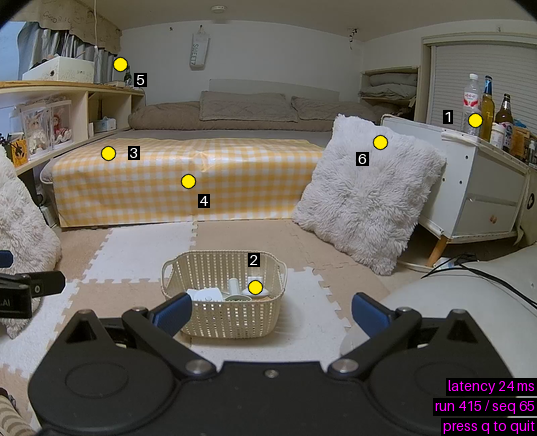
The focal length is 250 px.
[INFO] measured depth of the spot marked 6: 22.2 inches
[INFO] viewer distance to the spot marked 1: 20.6 inches
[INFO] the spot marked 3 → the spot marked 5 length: 65.3 inches
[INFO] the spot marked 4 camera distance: 26.9 inches
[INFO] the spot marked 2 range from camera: 17.8 inches
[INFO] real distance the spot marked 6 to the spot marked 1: 14.8 inches
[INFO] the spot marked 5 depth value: 57.2 inches
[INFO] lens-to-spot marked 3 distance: 24.5 inches
